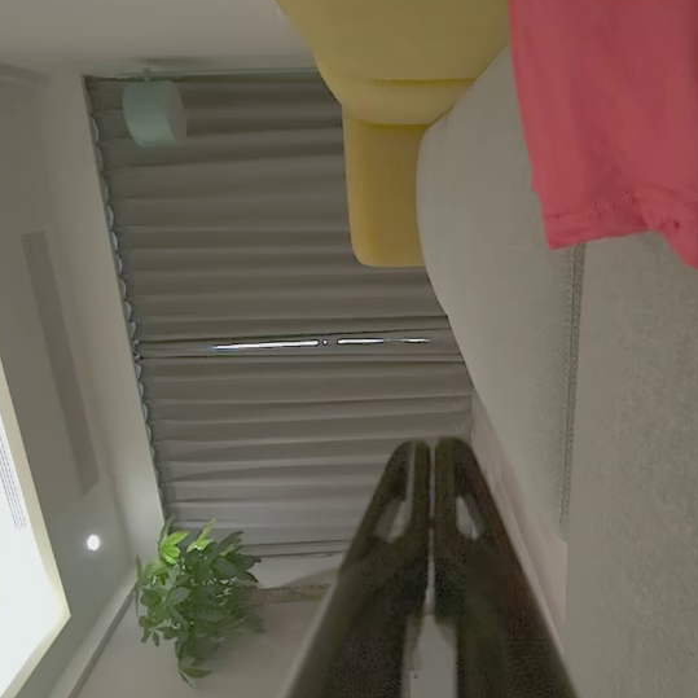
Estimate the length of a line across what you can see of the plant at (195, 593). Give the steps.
Real size: about 68.9 cm
Edge pixels: (143, 636), (245, 554)
Size in pixels = sqrt((245 - 143)^2 + (636 - 554)^2) = 131 px
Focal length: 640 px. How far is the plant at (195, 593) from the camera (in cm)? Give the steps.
Depth = focal length * real size / size in pixels = 640 * 68.9 / 131 = 336.6 cm
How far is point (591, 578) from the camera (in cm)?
36.5
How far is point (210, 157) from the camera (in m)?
3.39
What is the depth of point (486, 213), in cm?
79.6
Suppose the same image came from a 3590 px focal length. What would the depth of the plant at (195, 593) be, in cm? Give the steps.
Depth = focal length * real size / size in pixels = 3590 * 68.9 / 131 = 1888.2 cm
